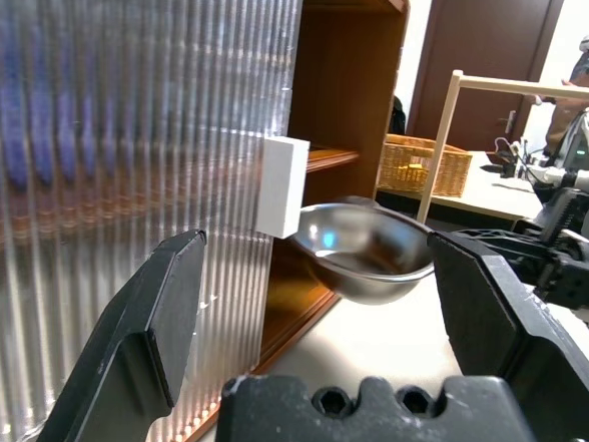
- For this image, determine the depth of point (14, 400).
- ~12 centimeters
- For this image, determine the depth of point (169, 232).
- ~17 centimeters
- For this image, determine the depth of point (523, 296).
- ~8 centimeters
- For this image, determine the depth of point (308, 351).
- ~35 centimeters
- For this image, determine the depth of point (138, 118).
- ~14 centimeters
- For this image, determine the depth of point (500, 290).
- ~8 centimeters
